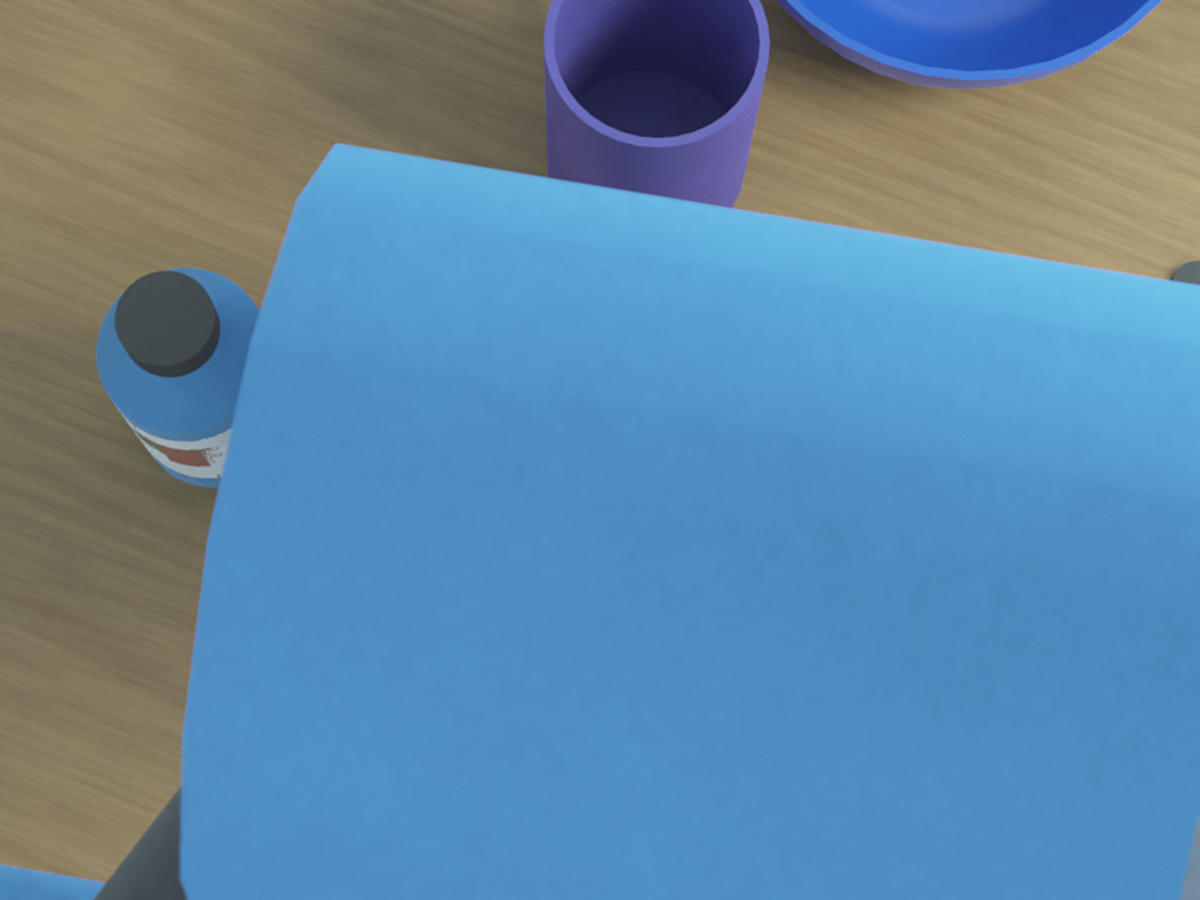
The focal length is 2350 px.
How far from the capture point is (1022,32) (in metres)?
0.84

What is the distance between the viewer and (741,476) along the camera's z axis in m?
0.25

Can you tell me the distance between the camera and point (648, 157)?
2.424ft

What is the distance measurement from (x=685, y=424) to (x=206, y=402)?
498mm

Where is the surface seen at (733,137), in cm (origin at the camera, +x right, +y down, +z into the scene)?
(4.3, -10.0, 75.0)

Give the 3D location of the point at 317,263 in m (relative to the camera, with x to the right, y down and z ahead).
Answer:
(-0.031, -0.020, 0.256)

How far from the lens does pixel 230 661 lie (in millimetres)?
246

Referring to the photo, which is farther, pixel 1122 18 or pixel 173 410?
pixel 1122 18

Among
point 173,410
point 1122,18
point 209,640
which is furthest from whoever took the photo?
point 1122,18

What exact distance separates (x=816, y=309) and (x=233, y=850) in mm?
87

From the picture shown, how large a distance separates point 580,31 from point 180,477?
0.20m

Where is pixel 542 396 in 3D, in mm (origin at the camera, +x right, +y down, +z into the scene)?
(-6, -6, 247)

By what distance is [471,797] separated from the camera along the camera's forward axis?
0.25 meters

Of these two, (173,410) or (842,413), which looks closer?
(842,413)

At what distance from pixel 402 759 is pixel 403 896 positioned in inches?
0.79

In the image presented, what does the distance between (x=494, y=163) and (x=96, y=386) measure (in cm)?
16.0

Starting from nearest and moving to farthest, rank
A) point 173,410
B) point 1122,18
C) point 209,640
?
point 209,640
point 173,410
point 1122,18

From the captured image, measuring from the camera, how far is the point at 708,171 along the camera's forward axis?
0.76m

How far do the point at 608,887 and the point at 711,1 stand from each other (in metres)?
0.55

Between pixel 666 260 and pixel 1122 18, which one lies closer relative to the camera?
pixel 666 260

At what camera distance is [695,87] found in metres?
0.84

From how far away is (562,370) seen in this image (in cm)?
25.0

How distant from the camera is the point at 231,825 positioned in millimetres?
255
